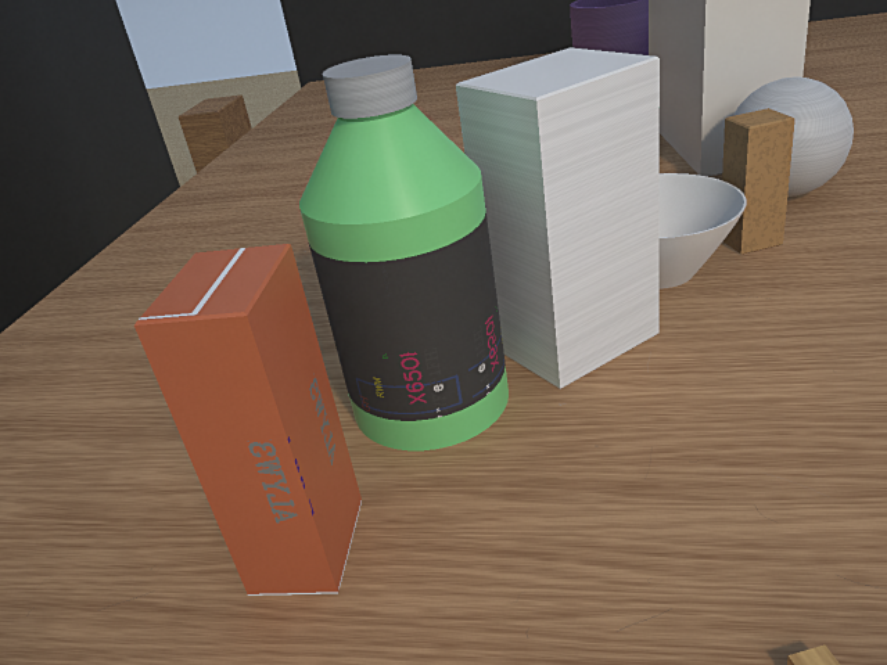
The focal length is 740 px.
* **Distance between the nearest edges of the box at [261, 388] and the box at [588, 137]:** 9.6 cm
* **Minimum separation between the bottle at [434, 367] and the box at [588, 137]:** 0.9 cm
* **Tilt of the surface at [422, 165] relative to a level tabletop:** 54°
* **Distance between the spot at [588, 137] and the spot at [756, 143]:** 13.4 cm
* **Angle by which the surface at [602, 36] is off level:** 89°
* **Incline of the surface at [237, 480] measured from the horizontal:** 90°
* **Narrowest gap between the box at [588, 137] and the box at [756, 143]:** 8.5 cm
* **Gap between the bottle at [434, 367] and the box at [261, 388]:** 3.0 cm
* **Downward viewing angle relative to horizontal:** 31°
